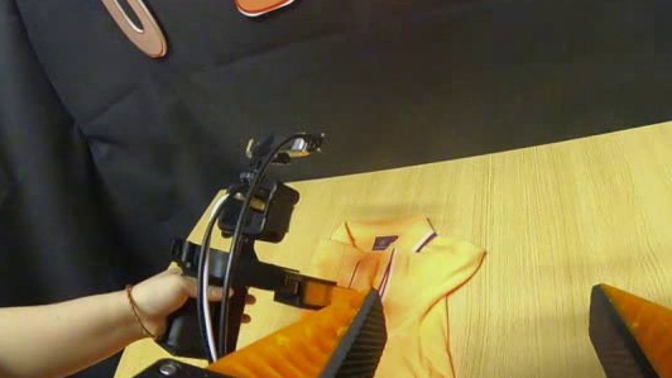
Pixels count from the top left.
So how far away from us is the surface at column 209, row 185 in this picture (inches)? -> 40.1 inches
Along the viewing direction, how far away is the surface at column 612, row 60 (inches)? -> 17.1 inches
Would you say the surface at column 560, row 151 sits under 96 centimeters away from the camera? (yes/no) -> yes
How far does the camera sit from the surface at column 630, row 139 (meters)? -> 0.515 meters
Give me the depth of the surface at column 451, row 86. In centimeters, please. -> 57.1 centimeters
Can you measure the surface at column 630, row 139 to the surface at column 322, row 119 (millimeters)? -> 536 millimeters
